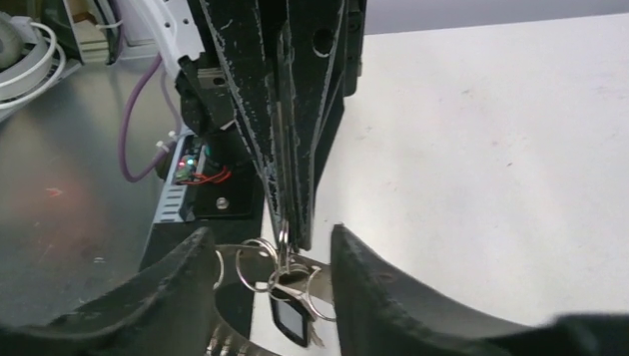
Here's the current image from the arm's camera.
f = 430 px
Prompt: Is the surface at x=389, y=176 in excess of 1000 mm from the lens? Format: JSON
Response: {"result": false}

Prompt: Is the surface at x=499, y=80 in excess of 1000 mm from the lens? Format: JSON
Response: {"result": false}

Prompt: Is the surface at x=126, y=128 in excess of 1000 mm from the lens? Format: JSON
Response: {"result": false}

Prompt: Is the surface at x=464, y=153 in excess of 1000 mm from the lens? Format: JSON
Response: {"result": false}

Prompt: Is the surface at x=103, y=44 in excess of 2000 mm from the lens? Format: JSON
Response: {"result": false}

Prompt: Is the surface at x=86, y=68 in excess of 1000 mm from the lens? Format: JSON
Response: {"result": false}

